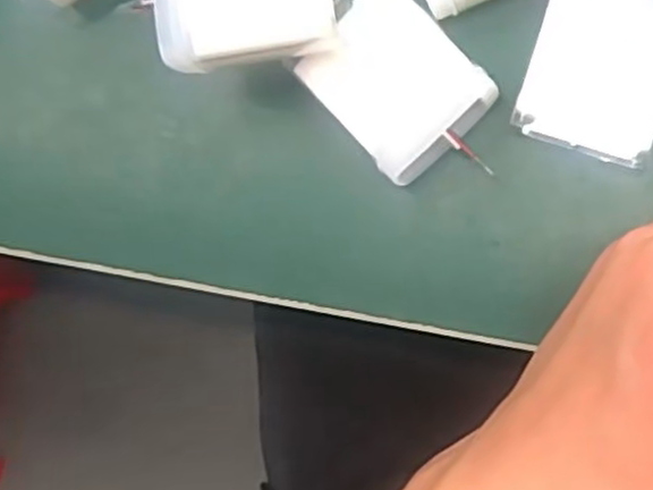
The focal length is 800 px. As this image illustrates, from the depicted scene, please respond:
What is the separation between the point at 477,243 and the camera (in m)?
0.24

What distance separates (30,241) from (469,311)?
5.83 inches

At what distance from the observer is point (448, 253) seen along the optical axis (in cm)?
24.7

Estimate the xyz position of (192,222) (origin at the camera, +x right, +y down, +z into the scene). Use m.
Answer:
(-0.041, -0.007, 0.274)

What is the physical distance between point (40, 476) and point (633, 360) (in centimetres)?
107.4

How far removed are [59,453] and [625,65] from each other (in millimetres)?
1038

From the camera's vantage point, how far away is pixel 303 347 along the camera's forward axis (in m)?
0.43

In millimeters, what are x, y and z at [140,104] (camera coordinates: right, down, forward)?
(-58, -46, 282)

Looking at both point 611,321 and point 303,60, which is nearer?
point 611,321

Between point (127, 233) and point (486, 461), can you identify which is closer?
point (486, 461)

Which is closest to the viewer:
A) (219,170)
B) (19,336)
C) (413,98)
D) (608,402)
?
(608,402)

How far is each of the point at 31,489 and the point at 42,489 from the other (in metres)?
0.01

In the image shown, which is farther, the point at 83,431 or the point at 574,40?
the point at 83,431

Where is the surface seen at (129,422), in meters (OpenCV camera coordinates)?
(-0.248, 0.235, 1.133)

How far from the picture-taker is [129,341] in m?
1.11

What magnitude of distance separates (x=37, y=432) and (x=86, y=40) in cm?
92.3

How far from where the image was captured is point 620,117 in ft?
0.71

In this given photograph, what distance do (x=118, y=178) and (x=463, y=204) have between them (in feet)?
0.38

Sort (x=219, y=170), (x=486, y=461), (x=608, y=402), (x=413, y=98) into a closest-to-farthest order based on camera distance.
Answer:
1. (x=608, y=402)
2. (x=486, y=461)
3. (x=413, y=98)
4. (x=219, y=170)

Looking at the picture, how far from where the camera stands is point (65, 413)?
111.3cm

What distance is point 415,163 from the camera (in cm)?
23.7

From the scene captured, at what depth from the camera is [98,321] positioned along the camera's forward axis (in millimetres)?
1099

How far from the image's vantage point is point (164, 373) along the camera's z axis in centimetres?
113.0
